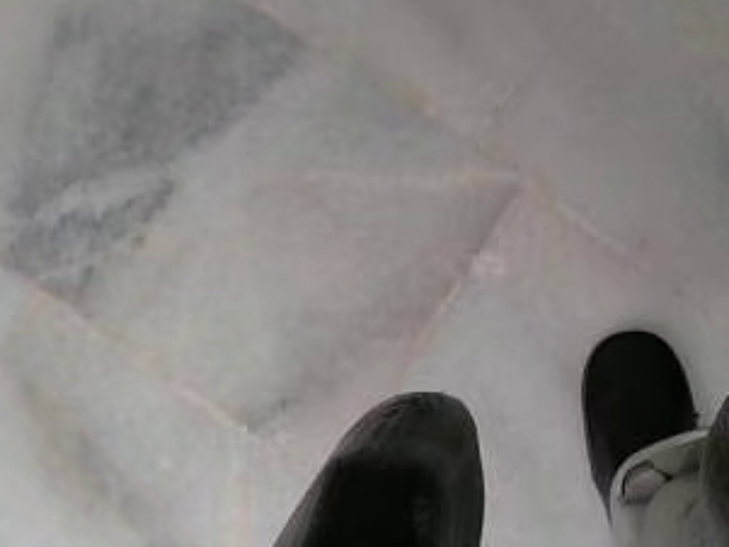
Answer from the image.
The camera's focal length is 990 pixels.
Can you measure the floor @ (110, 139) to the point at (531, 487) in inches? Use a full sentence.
The distance separating the floor @ (110, 139) and the point at (531, 487) is roughly 14.8 inches.
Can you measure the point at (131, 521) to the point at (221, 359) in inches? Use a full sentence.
The distance separating the point at (131, 521) and the point at (221, 359) is roughly 5.1 inches.
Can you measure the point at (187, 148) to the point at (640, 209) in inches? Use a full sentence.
The distance separating the point at (187, 148) and the point at (640, 209) is roughly 12.3 inches.
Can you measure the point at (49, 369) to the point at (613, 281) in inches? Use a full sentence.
The distance separating the point at (49, 369) and the point at (613, 281) is roughly 15.6 inches.
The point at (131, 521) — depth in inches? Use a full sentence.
The camera's distance to the point at (131, 521) comes out to 27.6 inches.
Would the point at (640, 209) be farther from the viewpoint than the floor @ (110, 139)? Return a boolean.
false
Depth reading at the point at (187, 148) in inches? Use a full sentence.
In camera coordinates, the point at (187, 148) has a depth of 28.1 inches.
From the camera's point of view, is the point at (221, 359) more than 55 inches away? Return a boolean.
false
